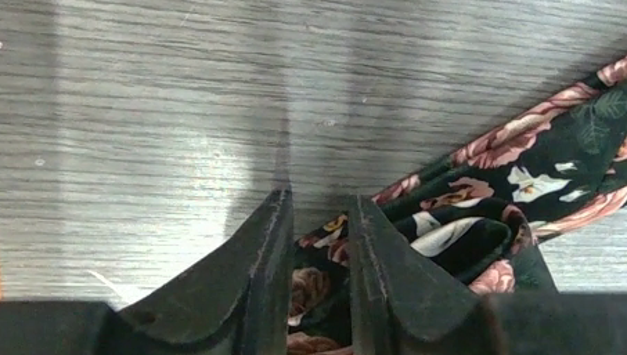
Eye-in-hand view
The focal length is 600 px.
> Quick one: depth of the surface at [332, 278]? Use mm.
158
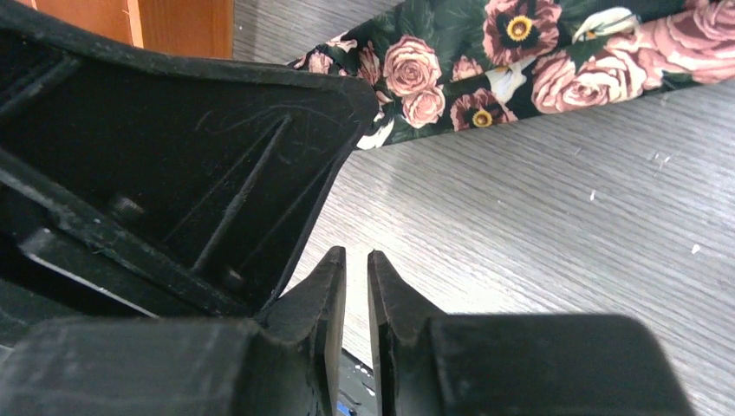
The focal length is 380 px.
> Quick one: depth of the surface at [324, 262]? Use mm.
126
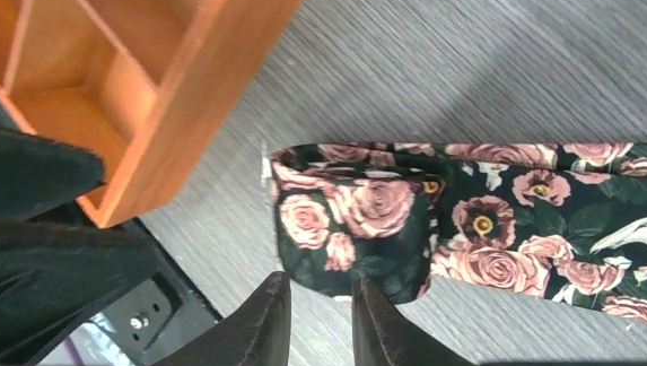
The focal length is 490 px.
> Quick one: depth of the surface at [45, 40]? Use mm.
246
